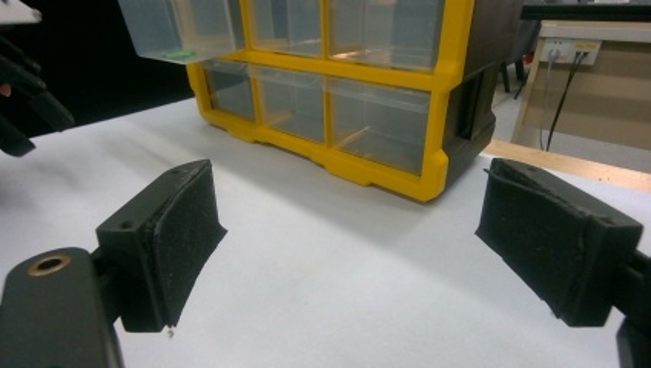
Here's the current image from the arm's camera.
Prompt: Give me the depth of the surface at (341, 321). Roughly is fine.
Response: The surface at (341, 321) sits about 21 cm away.

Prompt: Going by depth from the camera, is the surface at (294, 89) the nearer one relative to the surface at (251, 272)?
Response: nope

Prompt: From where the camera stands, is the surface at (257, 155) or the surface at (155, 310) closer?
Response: That's the surface at (155, 310).

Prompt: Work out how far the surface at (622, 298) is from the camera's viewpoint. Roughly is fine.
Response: Roughly 7 cm.

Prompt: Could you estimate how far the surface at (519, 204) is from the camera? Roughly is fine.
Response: I'd estimate 9 cm.

